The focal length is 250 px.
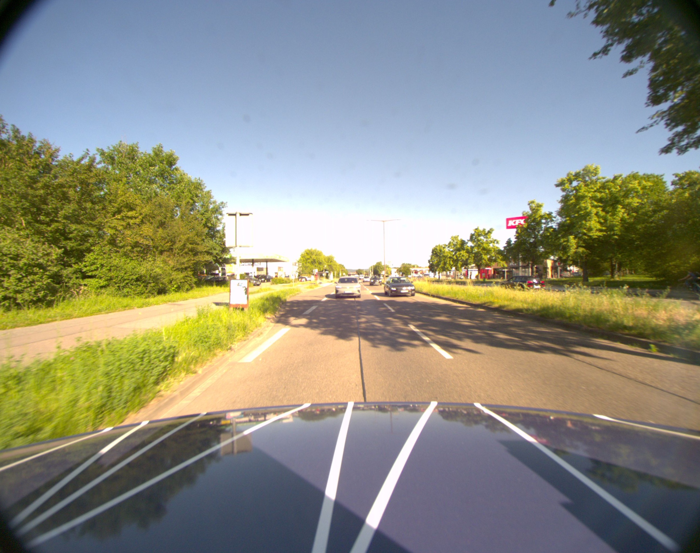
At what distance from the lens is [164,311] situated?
11.1m

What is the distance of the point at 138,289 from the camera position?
13.4 metres

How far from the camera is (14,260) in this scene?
26.6 feet

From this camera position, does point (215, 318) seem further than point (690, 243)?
No

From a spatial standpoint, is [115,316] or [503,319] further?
[115,316]

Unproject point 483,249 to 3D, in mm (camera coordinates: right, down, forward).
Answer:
(26707, -6030, 49561)

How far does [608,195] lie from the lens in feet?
84.8

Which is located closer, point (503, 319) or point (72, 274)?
point (503, 319)

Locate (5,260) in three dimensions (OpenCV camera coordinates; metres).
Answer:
(-11.09, -0.60, 7.88)

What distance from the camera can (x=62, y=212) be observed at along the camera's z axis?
10.9 m

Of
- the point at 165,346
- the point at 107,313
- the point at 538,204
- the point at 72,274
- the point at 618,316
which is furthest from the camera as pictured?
the point at 538,204

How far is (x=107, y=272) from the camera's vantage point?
1198 cm

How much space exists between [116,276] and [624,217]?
4313 cm

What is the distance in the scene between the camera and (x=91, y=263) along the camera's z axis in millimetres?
11437

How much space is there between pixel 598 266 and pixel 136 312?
7392 cm

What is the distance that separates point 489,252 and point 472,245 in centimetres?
362

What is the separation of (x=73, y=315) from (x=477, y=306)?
1583 cm

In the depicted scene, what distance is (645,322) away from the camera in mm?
6224

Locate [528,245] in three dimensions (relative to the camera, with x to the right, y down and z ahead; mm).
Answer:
(25505, -4877, 35427)

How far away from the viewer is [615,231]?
2445 cm

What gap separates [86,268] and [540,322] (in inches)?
747

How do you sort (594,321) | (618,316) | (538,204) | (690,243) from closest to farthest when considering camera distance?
(594,321)
(618,316)
(690,243)
(538,204)

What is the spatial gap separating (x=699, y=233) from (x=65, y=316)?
3853 centimetres
